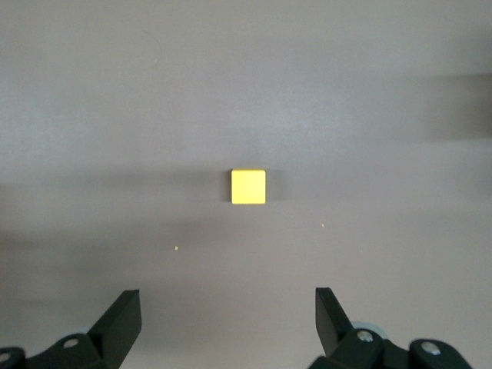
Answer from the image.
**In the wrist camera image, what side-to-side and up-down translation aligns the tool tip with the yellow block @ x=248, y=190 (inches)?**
right by 0.6 and up by 0.8

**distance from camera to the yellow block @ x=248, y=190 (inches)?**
17.2

